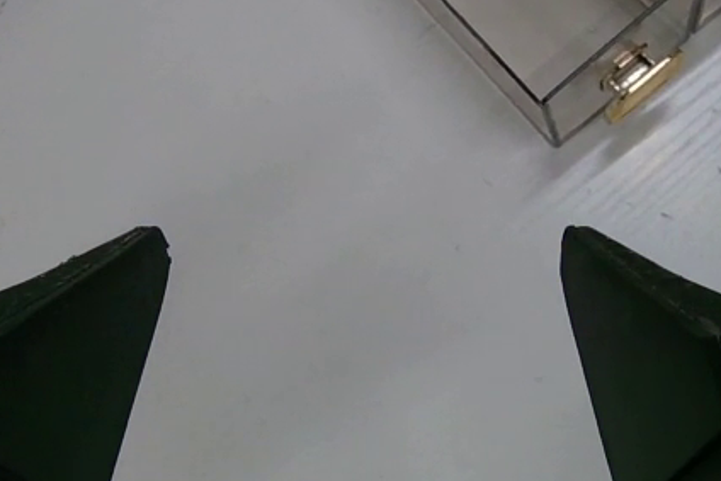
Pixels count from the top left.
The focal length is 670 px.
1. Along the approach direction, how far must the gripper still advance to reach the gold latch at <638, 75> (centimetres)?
11.2
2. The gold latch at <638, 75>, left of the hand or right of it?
right
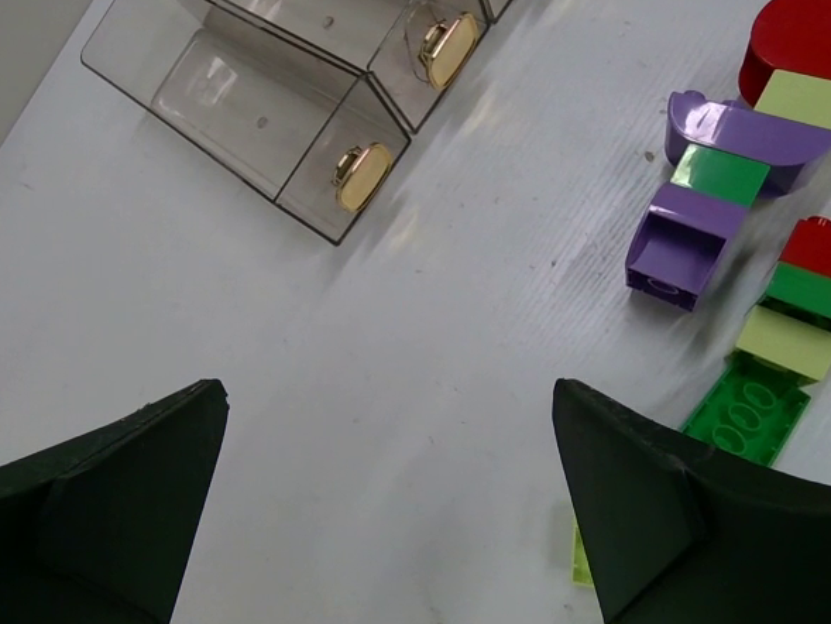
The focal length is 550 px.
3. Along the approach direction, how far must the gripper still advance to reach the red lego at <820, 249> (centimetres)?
7.6
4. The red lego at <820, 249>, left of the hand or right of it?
right
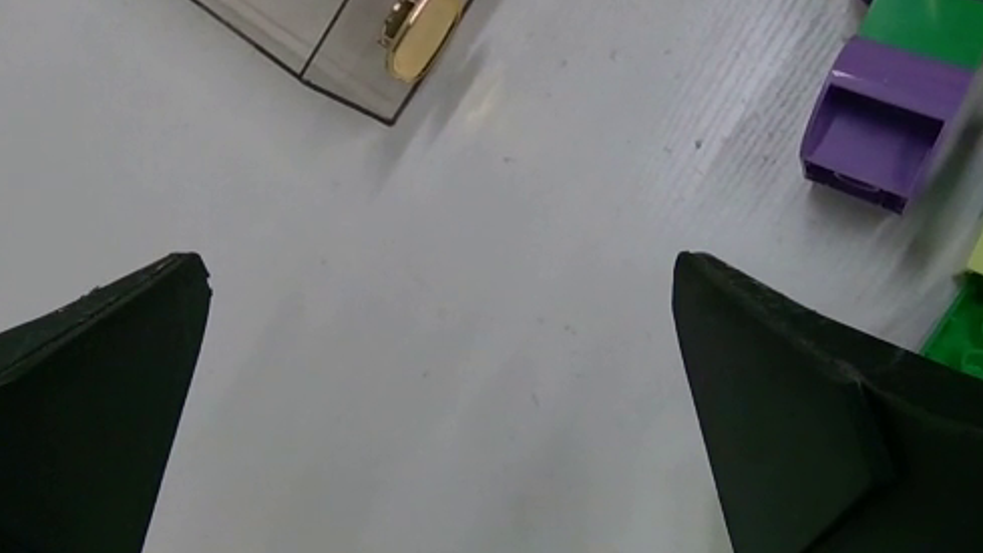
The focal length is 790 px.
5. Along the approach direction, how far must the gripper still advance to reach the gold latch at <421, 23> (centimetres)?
14.9
